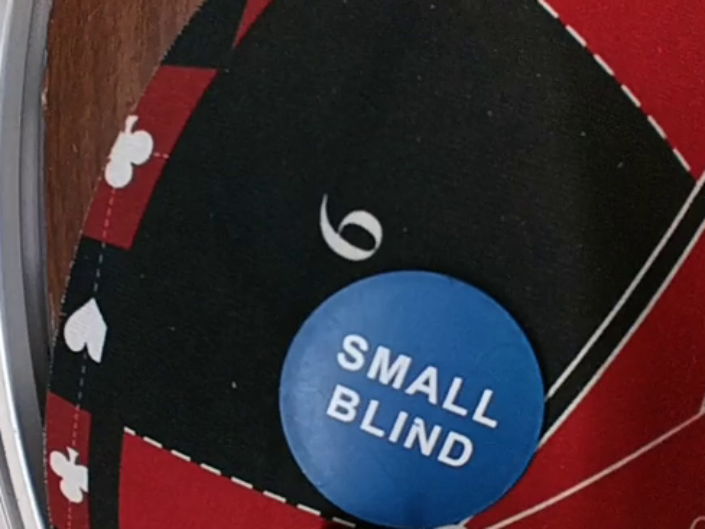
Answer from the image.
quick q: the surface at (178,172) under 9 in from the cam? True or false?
True.
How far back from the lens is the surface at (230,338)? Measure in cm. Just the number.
9.6
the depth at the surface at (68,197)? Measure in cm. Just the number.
10.8
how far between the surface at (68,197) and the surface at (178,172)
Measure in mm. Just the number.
35
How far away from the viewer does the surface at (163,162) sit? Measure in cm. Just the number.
9.9
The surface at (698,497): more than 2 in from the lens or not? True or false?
True.
